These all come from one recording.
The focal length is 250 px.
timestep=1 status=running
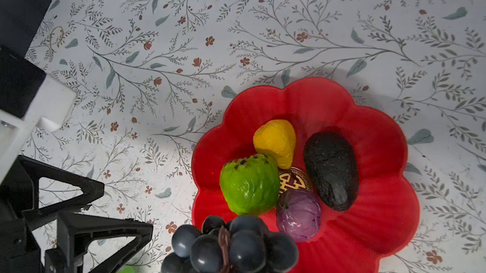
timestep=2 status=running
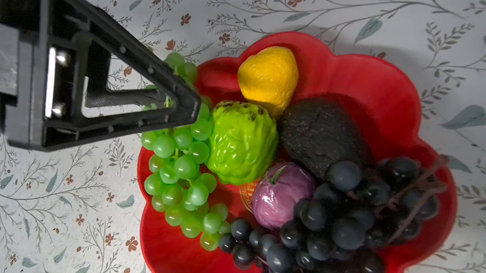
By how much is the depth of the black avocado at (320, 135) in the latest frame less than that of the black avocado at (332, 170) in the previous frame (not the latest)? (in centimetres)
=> 8.2
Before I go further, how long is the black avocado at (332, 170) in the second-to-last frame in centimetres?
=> 9.1
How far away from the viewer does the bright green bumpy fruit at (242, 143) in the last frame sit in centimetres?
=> 20.5
